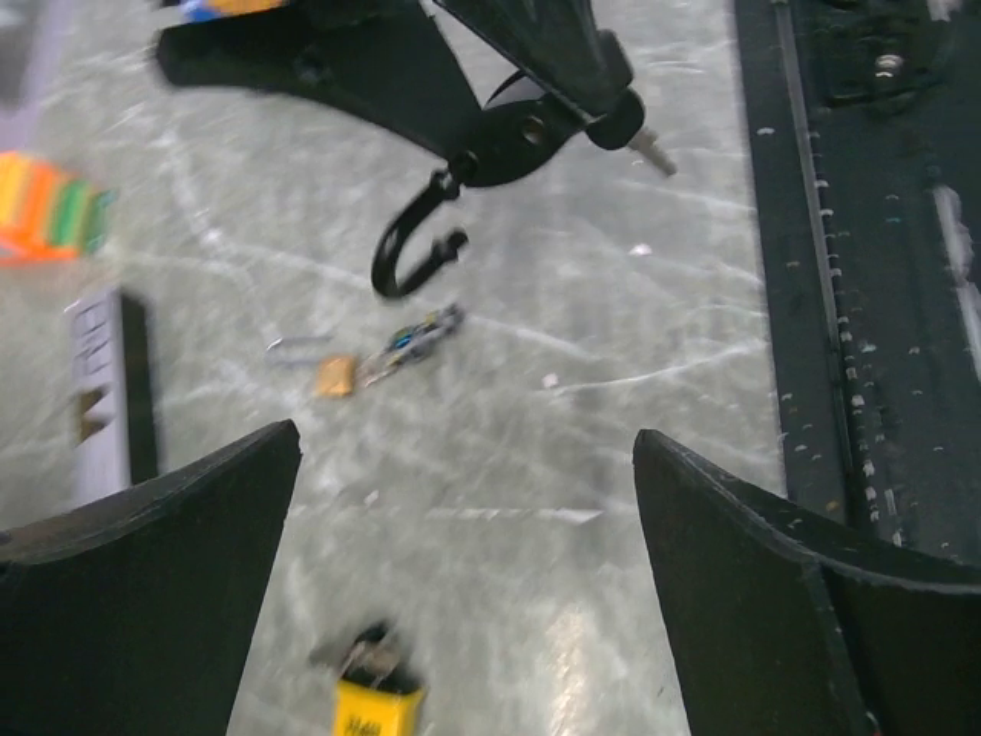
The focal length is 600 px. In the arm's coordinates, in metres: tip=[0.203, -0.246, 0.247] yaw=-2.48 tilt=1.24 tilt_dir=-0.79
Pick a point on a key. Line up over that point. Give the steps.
Key: pixel (411, 338)
Going straight down, the gripper lands at: (600, 526)
Error right in the image ≈ -0.118 m
Error up in the image ≈ 0.124 m
Image right, in the arm's axes = (cos(yaw), sin(yaw)) = (cos(-2.48), sin(-2.48)) = (-0.789, -0.614)
Image up, in the arm's axes = (-sin(yaw), cos(yaw)) = (0.614, -0.789)
Move = error right × image right + error up × image up = -0.118 × (-0.789, -0.614) + 0.124 × (0.614, -0.789) = (0.169, -0.025) m
New position = tip + move = (0.203, -0.246) + (0.169, -0.025) = (0.372, -0.271) m
Distance to move = √(0.169² + (-0.025)²) = 0.171 m
Lined up to begin with (within 0.02 m)? 0.171 ≥ 0.02, so no
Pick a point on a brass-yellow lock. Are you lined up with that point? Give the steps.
Brass-yellow lock: pixel (377, 709)
Going straight down, the gripper lands at: (600, 526)
Error right in the image ≈ -0.124 m
Error up in the image ≈ -0.100 m
Image right, in the arm's axes = (cos(yaw), sin(yaw)) = (cos(-2.48), sin(-2.48)) = (-0.789, -0.614)
Image up, in the arm's axes = (-sin(yaw), cos(yaw)) = (0.614, -0.789)
Move = error right × image right + error up × image up = -0.124 × (-0.789, -0.614) + (-0.100) × (0.614, -0.789) = (0.036, 0.155) m
New position = tip + move = (0.203, -0.246) + (0.036, 0.155) = (0.239, -0.091) m
Distance to move = √(0.036² + 0.155²) = 0.159 m
Lined up (within 0.02 m)? 0.159 ≥ 0.02, so no
